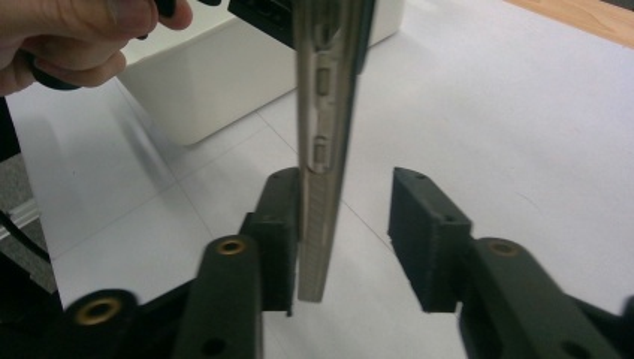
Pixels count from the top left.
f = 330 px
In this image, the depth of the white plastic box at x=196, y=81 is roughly 245 mm.
